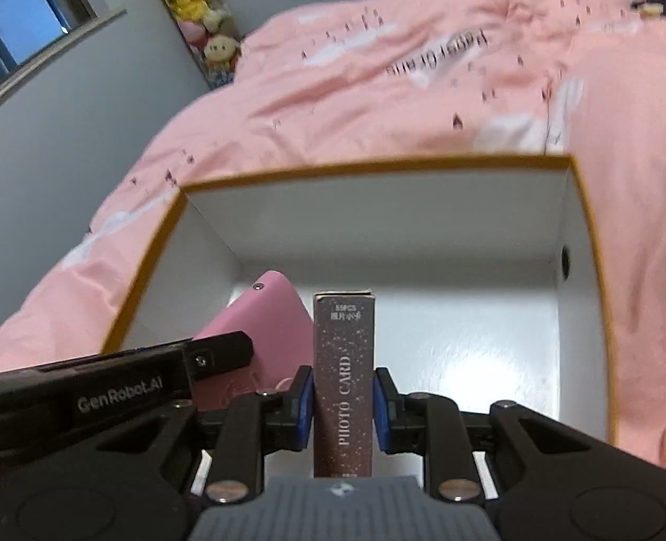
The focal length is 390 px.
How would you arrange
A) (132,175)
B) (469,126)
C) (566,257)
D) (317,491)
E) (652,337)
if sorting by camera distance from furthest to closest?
(132,175)
(469,126)
(566,257)
(652,337)
(317,491)

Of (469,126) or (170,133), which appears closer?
(469,126)

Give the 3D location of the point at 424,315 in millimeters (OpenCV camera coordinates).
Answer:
(72, 35, 304)

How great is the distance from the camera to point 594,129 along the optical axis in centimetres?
24.2

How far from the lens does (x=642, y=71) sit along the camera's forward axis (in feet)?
0.705

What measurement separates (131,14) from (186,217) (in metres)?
1.761

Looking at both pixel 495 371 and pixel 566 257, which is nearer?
pixel 566 257

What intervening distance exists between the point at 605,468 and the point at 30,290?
1.465m

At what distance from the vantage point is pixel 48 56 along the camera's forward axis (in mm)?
1030

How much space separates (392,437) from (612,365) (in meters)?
0.112

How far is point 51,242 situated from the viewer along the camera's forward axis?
113.3cm

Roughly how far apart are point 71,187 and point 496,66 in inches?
55.78

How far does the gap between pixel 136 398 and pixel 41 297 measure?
324mm

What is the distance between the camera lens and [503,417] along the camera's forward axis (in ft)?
0.265

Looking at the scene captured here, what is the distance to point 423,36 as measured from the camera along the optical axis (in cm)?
56.2

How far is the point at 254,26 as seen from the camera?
68.52 inches

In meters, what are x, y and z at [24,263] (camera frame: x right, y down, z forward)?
(-1.036, -0.031, 1.026)

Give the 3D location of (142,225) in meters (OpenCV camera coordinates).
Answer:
(-0.205, -0.050, 0.389)

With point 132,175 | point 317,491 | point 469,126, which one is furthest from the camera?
point 132,175

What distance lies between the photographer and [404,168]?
24.1cm

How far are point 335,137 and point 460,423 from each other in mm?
399

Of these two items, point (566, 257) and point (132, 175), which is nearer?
point (566, 257)

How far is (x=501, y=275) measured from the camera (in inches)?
11.74
